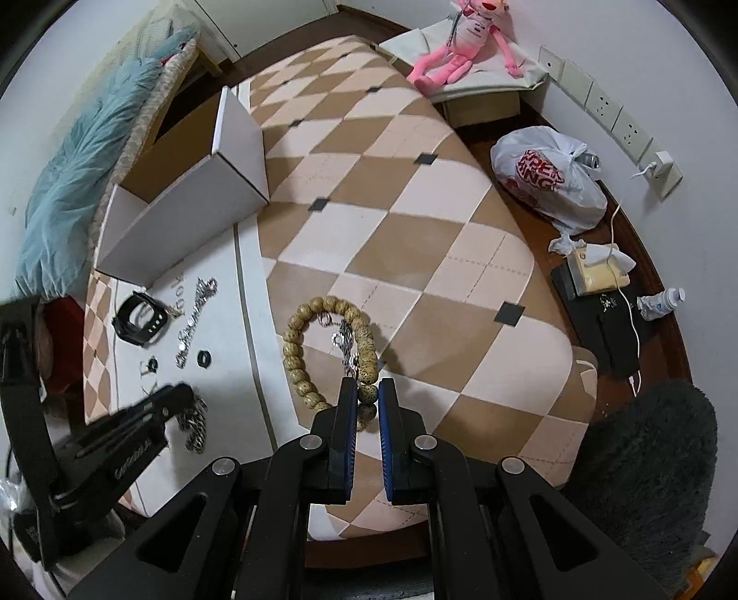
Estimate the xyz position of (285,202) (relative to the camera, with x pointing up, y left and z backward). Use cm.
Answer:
(8.8, 6.4, -20.7)

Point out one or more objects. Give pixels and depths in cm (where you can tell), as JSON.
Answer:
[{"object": "small silver chain", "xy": [345, 344]}, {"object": "blue blanket", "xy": [78, 176]}, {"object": "white plastic bag", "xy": [549, 180], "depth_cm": 42.5}, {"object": "wall sockets", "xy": [614, 120]}, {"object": "pink plush toy", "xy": [461, 46]}, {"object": "wooden bead bracelet", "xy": [294, 342]}]

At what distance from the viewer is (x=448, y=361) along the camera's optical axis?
14.9 centimetres

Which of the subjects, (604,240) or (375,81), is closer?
(375,81)

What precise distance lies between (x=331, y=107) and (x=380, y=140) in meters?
0.083

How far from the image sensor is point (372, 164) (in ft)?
0.630

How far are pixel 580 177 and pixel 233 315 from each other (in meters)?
0.646

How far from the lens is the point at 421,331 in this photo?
6.17 inches

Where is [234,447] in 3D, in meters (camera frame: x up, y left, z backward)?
(-0.096, 0.095, -0.173)

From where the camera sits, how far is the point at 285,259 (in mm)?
193

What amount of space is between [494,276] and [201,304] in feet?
0.720

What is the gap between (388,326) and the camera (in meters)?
0.163

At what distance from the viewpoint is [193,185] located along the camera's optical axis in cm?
16.1

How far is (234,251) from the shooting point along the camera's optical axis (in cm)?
21.1

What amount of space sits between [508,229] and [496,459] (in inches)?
5.29

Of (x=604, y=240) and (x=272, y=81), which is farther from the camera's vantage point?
(x=604, y=240)

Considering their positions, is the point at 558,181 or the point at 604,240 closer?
the point at 558,181

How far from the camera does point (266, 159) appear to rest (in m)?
0.229
